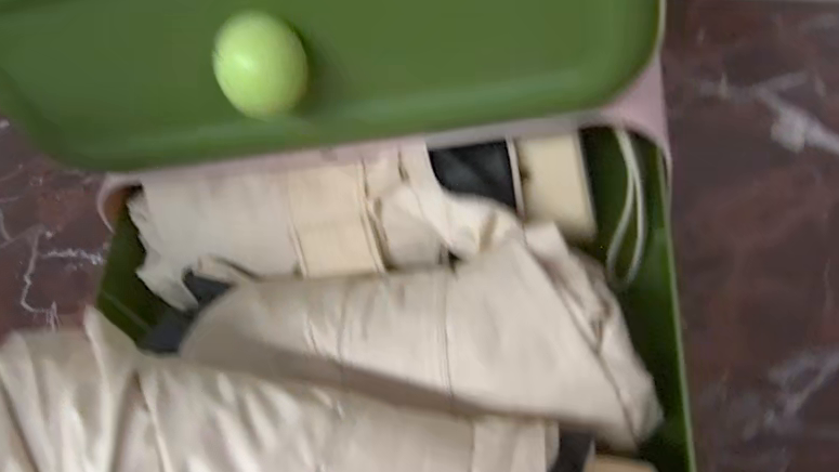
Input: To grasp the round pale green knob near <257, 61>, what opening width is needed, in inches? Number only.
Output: 0.9
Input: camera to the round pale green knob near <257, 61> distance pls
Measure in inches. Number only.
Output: 7.3
